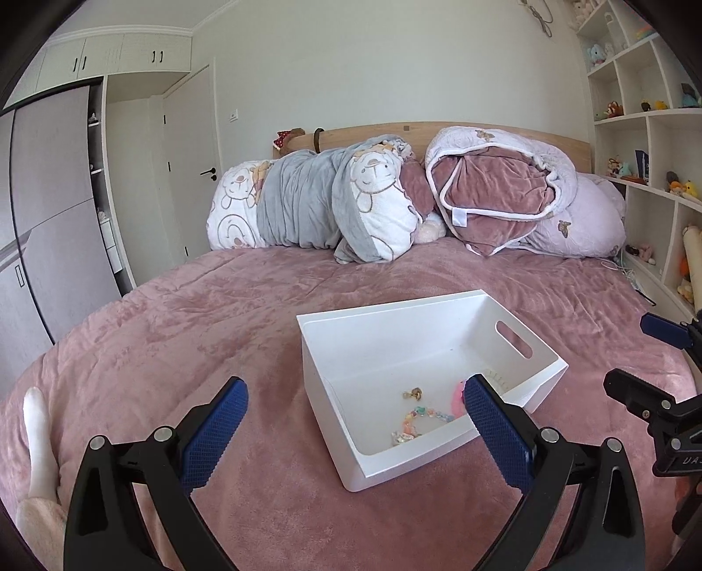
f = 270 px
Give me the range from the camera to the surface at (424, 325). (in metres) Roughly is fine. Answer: 0.36 metres
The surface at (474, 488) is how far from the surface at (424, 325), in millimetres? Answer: 222 millimetres
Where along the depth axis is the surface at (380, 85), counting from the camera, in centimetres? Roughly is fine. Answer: 113 centimetres
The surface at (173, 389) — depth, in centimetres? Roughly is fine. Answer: 37 centimetres
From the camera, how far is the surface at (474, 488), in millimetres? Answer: 217 millimetres
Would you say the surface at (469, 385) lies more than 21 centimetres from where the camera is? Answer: No
